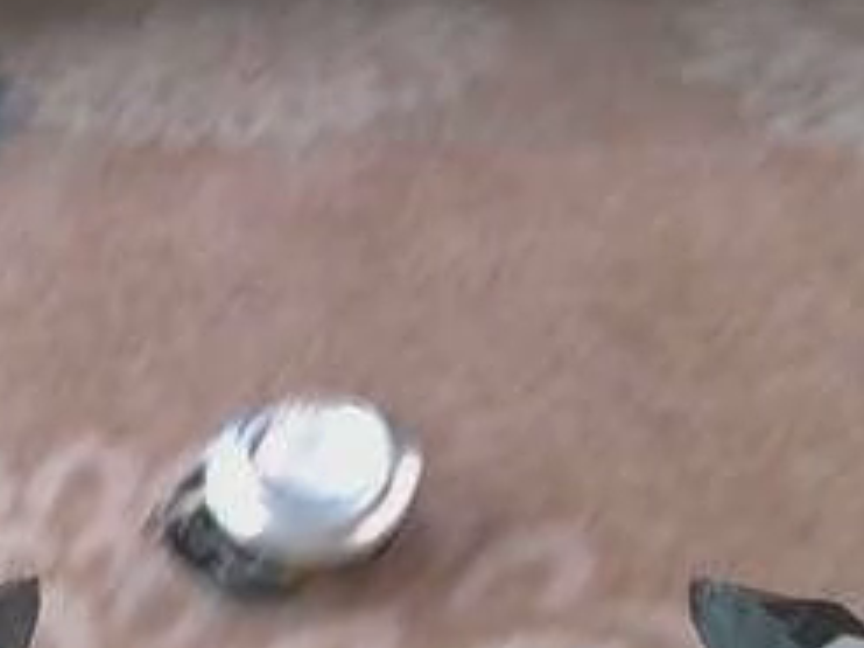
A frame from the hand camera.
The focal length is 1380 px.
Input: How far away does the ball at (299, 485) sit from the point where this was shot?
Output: The ball at (299, 485) is at a depth of 42.4 cm.
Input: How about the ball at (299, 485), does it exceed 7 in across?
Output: No.
